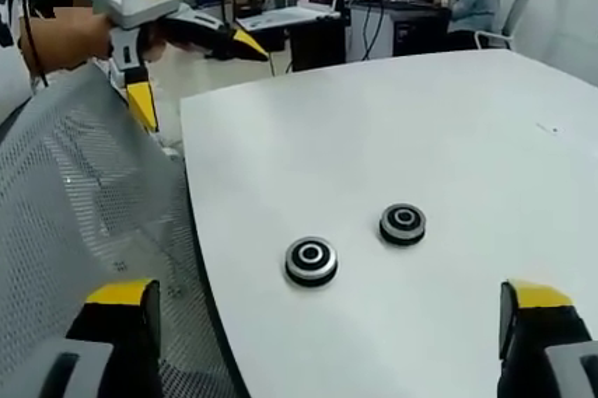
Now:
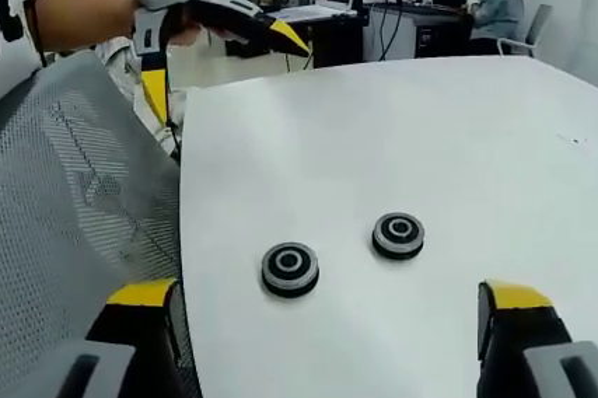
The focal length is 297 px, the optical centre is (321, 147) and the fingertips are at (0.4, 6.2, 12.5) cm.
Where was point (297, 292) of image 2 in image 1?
[319, 281]
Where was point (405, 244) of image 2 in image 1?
[409, 231]
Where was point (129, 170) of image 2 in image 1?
[135, 180]
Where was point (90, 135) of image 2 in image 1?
[94, 149]
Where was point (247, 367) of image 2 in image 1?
[283, 355]
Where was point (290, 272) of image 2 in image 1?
[312, 263]
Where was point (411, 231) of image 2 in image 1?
[414, 220]
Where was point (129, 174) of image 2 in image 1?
[136, 184]
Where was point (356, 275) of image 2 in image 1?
[368, 262]
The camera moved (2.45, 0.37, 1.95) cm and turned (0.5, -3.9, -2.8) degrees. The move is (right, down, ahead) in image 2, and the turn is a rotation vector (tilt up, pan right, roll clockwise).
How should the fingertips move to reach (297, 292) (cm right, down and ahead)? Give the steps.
Match in image 1: (319, 281)
Lens distortion: significant, but it mostly cancels in the depth
With the camera's turn undone = (319, 281) rotated by (-0.5, 3.9, 2.8) degrees = (333, 285)
Disparity in x = 333 - 297 = 36 px
Pixels from centre = 333 - 321 = 12 px
Depth = (focal length · move right - pixels from centre · move ahead) / disparity = (297 · 2.45 - 12 · 1.95) / 36 = (727.65 - 23.4) / 36 = 704.25 / 36 = 19.6 cm
Right of the camera ≈ -1.7 cm
Down from the camera ≈ 10.5 cm
Offset = (right, down, depth) - fingertips = (-1.7, 10.5, 19.6) - (0.4, 6.2, 12.5) = (-2.1, 4.3, 7.1) cm
Would the fingertips close on that exact spot? no
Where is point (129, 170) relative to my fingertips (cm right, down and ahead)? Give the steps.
Match in image 1: (135, 180)
Lens distortion: too large to triangulate
Depth by eye ≈ 25.9 cm
Right of the camera ≈ -19.7 cm
Down from the camera ≈ 2.4 cm
Offset = (right, down, depth) - fingertips = (-19.7, 2.4, 25.9) - (0.4, 6.2, 12.5) = (-20.1, -3.8, 13.4) cm
Would the fingertips close on that exact spot? no
